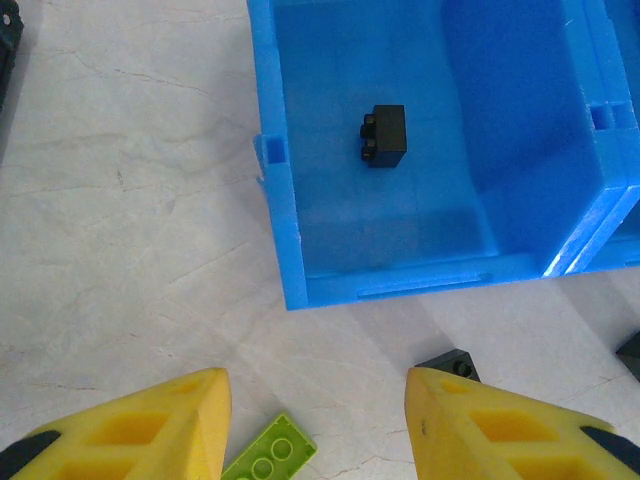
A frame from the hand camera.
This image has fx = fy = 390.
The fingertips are seventeen centimetres off the table.
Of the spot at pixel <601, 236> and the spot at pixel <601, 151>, the spot at pixel <601, 151> is higher.
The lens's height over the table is twenty-seven centimetres.
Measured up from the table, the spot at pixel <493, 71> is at five centimetres.
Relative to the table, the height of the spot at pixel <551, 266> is six centimetres.
